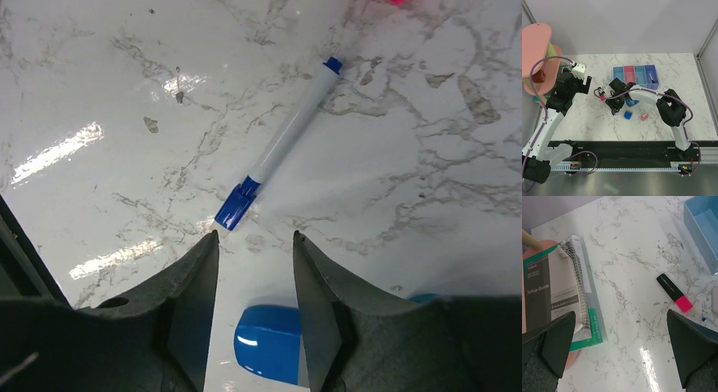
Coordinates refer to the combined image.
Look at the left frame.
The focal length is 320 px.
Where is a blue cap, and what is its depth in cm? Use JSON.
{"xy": [235, 207], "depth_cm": 18.2}
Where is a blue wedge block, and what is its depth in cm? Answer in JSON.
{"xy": [265, 344], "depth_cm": 19.1}
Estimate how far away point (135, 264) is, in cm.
22.2
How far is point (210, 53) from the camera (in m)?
0.165
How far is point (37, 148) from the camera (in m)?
0.210
